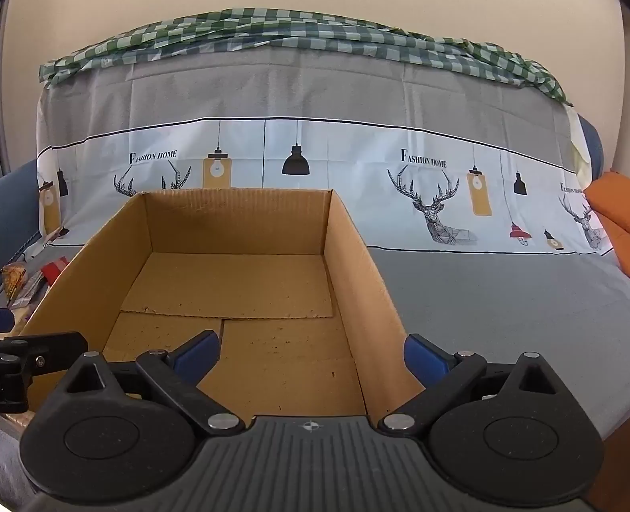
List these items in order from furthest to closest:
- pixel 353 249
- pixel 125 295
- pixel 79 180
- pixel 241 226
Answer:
pixel 79 180
pixel 241 226
pixel 125 295
pixel 353 249

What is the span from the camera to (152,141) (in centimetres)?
55.5

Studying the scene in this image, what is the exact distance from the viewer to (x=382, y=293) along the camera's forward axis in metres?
0.217

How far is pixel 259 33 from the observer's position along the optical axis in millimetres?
514

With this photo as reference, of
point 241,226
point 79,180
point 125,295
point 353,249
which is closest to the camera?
point 353,249

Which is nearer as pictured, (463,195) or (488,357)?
(488,357)

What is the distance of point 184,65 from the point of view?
1.687 feet

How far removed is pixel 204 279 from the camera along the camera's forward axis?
0.379 metres

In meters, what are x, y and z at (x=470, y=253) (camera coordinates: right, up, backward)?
(0.315, 0.006, -0.548)

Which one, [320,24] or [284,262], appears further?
[320,24]

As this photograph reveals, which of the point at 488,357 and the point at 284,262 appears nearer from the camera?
the point at 488,357

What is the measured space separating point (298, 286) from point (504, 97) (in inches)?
31.90

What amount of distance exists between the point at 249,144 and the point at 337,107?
211 mm

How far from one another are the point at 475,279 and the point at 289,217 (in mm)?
332

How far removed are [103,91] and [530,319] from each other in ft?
3.197

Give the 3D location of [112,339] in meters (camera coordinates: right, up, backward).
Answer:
(-0.231, -0.093, -0.273)

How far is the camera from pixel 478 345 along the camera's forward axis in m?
0.332

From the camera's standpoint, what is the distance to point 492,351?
0.322m

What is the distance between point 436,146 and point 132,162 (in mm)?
705

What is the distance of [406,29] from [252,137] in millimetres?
570

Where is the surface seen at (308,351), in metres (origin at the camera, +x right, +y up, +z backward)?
(-0.007, -0.098, -0.296)

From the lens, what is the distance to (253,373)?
26.8 cm

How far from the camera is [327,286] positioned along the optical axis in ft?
1.266
